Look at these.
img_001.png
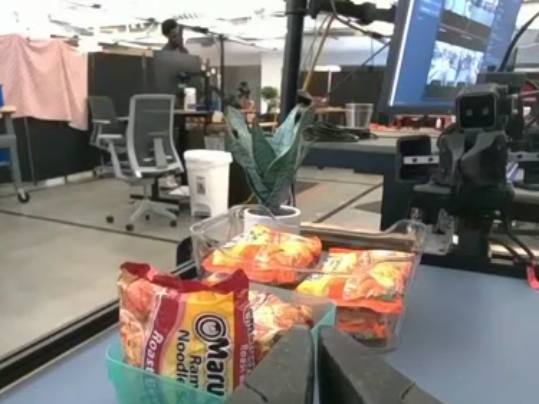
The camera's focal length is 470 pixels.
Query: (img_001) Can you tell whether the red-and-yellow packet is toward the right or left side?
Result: left
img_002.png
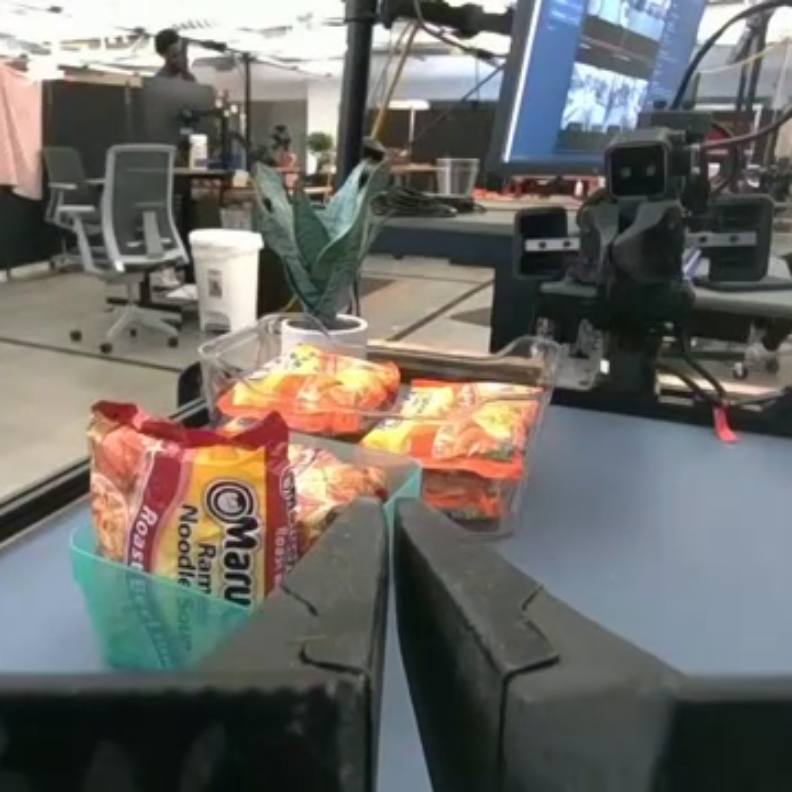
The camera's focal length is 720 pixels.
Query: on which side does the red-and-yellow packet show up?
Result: left
